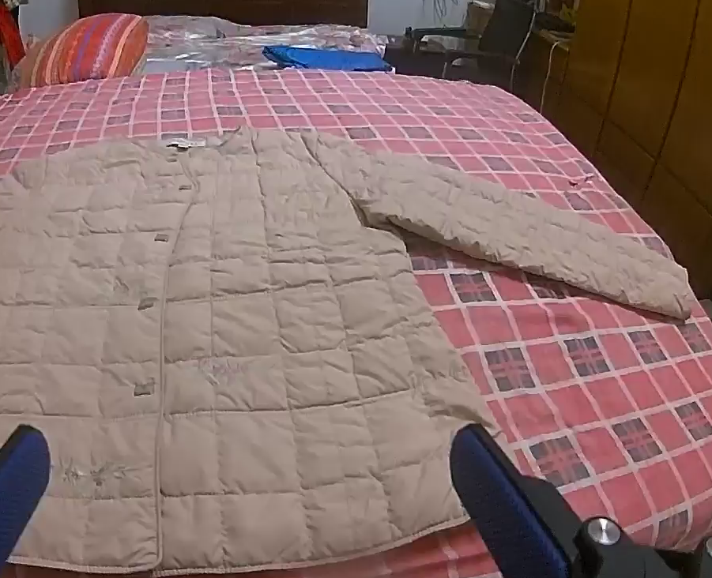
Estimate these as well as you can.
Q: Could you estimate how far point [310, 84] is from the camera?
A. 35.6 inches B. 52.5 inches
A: A
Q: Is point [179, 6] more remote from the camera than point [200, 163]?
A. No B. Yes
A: B
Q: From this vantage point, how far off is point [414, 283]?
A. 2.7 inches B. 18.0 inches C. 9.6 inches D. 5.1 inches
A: B
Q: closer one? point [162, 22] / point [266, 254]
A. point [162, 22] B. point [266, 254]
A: B
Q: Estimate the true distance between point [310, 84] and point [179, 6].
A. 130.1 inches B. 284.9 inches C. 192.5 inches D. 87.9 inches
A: D
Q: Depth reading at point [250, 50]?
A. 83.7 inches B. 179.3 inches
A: A
